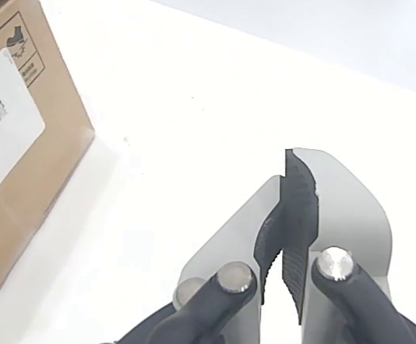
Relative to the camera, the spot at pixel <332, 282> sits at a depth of 3.1 in.
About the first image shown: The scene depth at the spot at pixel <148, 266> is 13.0 in.
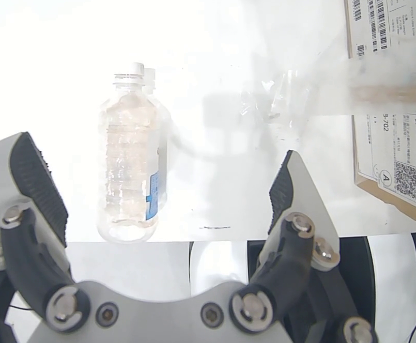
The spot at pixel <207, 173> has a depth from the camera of 11.8 in.
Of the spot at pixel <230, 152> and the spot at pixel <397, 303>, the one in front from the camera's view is the spot at pixel <230, 152>.
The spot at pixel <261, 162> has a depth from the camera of 11.8 in.
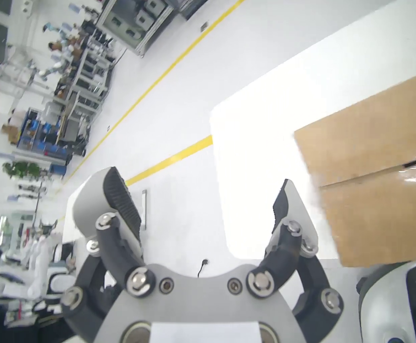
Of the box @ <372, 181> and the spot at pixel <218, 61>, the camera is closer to the box @ <372, 181>.
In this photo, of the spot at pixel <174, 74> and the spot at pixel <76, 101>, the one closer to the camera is the spot at pixel <174, 74>.
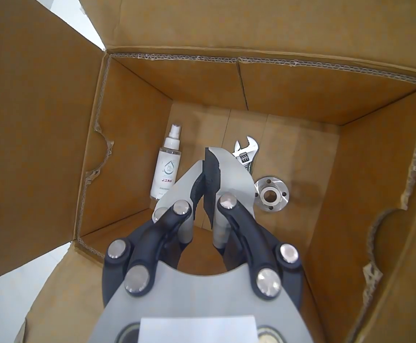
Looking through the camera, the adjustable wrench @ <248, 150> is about 11.2 in away.
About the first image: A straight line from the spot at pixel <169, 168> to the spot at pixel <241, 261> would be 11.9 in long.
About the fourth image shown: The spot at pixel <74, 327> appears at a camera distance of 6.3 in.
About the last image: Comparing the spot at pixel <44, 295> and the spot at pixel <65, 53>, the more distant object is the spot at pixel <44, 295>.
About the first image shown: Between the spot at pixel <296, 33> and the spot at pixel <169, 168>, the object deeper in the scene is the spot at pixel <296, 33>.
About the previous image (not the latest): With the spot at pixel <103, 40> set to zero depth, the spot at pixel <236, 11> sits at -105.9 in.
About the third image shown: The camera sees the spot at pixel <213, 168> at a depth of 55.0 in.
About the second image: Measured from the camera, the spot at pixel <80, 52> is 9.6 in away.
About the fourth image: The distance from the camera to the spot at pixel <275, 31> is 4.2 in.
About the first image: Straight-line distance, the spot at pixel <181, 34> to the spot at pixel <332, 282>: 19.5 in.
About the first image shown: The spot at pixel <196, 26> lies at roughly 20.9 in from the camera.
